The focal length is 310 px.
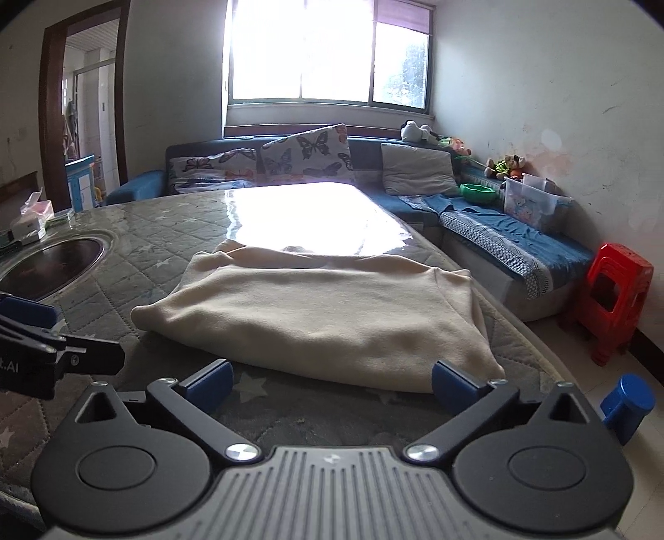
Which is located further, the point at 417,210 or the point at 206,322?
the point at 417,210

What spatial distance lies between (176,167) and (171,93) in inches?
23.75

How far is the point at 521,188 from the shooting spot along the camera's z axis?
1.590 m

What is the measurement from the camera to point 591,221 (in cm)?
132.7

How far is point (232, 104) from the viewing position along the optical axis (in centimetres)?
231.4

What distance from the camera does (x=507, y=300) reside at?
4.221 ft

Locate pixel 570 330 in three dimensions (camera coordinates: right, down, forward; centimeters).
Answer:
(129.3, 22.8, 130.7)

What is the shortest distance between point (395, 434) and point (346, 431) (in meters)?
0.029

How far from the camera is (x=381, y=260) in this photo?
0.975 ft

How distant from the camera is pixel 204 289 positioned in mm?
240

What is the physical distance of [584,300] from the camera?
1162mm

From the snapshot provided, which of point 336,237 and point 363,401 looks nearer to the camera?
point 363,401

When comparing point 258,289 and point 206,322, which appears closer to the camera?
point 206,322

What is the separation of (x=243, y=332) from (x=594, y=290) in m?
1.639

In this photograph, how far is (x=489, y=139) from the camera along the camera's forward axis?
2.078m

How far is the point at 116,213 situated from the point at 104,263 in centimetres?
29.2

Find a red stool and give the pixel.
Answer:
(614, 299)

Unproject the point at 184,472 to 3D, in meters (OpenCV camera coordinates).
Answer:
(-0.029, 0.036, 0.047)

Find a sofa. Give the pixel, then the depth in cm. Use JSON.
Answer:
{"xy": [518, 245], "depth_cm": 131.4}
